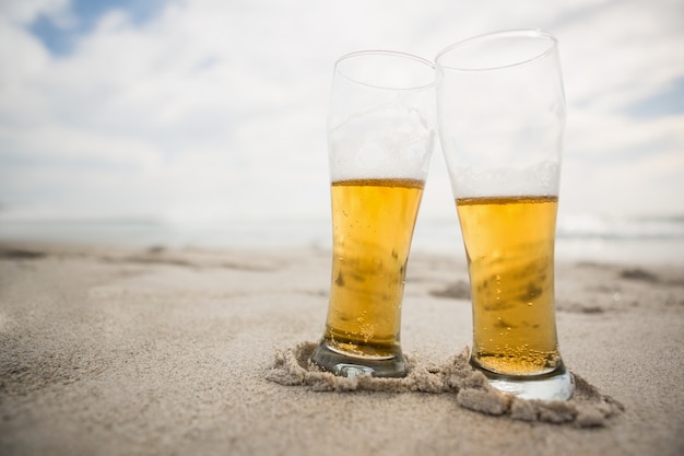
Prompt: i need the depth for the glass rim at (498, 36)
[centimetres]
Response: The camera is separated from the glass rim at (498, 36) by 36.7 centimetres.

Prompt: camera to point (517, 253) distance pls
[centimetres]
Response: The depth of point (517, 253) is 36.6 centimetres.

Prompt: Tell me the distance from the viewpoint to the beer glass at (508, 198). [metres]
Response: Looking through the camera, the beer glass at (508, 198) is about 0.364 metres away.

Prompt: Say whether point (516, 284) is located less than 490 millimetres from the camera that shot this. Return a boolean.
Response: True

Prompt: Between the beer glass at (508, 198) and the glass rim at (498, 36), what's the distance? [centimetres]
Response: The estimated distance from the glass rim at (498, 36) to the beer glass at (508, 198) is 9.7 centimetres.

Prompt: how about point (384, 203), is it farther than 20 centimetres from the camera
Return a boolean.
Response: True

